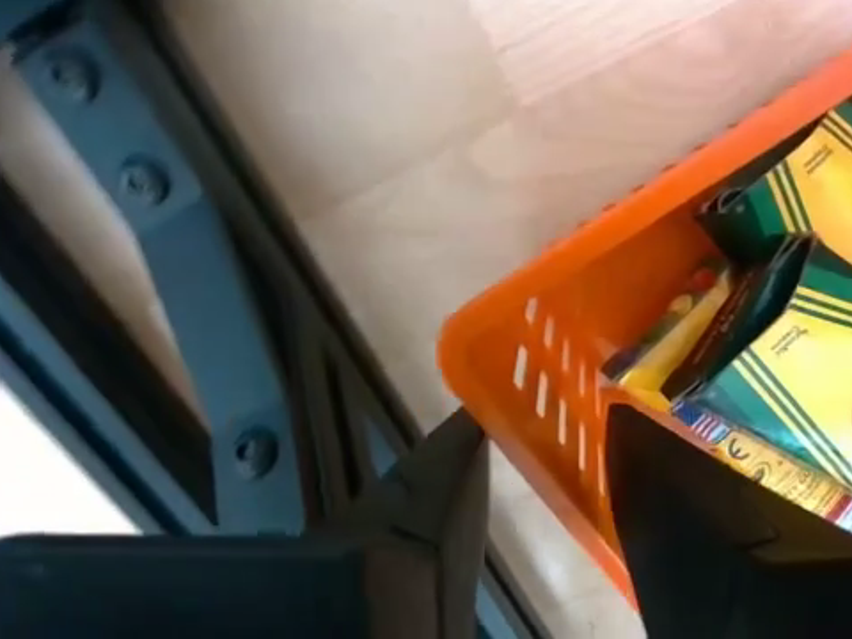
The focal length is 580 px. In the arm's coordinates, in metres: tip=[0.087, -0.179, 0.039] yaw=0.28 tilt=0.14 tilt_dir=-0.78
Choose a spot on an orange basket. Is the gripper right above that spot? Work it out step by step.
Orange basket: pixel (696, 231)
Spot straight below the gripper: (515, 317)
Offset right in the picture ≈ 0.046 m
Offset up in the picture ≈ 0.022 m
Picture right, in the arm's axes = (cos(yaw), sin(yaw)) = (cos(0.28), sin(0.28)) = (0.961, 0.276)
Picture up, in the arm's axes = (-sin(yaw), cos(yaw)) = (-0.276, 0.961)
Move = offset right * picture right + offset up * picture up = 0.046 * (0.961, 0.276) + 0.022 * (-0.276, 0.961) = (0.038, 0.034) m
Goal = tip + move = (0.087, -0.179) + (0.038, 0.034) = (0.125, -0.145) m
Length of the move = sqrt(0.038^2 + 0.034^2) = 0.051 m
Lined up (within 0.02 m)? 0.051 >= 0.02, so no
